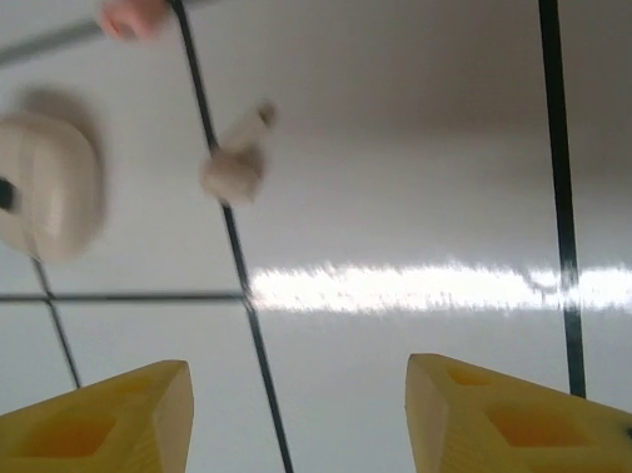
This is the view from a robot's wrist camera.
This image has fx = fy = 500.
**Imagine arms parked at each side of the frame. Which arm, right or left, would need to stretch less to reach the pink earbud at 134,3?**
left

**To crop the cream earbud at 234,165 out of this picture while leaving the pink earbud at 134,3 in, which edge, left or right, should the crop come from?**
right

